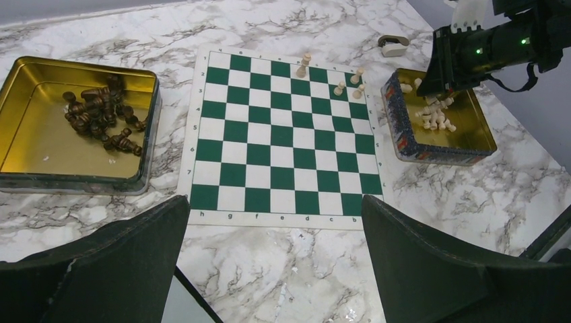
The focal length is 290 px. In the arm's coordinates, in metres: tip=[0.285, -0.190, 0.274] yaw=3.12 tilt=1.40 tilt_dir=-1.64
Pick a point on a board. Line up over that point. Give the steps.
Board: at (282, 167)
Going straight down, the gripper lands at: (234, 278)
Error right in the picture ≈ 0.060 m
Error up in the picture ≈ 0.163 m
Picture right, in the arm's axes = (cos(yaw), sin(yaw)) = (cos(3.12), sin(3.12)) = (-1.000, 0.022)
Picture up, in the arm's axes = (-sin(yaw), cos(yaw)) = (-0.022, -1.000)
Move = error right × picture right + error up × picture up = 0.060 × (-1.000, 0.022) + 0.163 × (-0.022, -1.000) = (-0.064, -0.162) m
New position = tip + move = (0.285, -0.190) + (-0.064, -0.162) = (0.221, -0.352) m
Length of the move = √((-0.064)² + (-0.162)²) = 0.174 m
Lined up already (within 0.02 m)? 0.174 ≥ 0.02, so no
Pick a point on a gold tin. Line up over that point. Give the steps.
Gold tin: at (56, 161)
Going straight down, the gripper lands at: (234, 278)
Error right in the picture ≈ -0.242 m
Error up in the picture ≈ 0.135 m
Picture right, in the arm's axes = (cos(yaw), sin(yaw)) = (cos(3.12), sin(3.12)) = (-1.000, 0.022)
Picture up, in the arm's axes = (-sin(yaw), cos(yaw)) = (-0.022, -1.000)
Move = error right × picture right + error up × picture up = -0.242 × (-1.000, 0.022) + 0.135 × (-0.022, -1.000) = (0.239, -0.140) m
New position = tip + move = (0.285, -0.190) + (0.239, -0.140) = (0.524, -0.330) m
Length of the move = √(0.239² + (-0.140)²) = 0.277 m
Lined up already (within 0.02 m)? 0.277 ≥ 0.02, so no
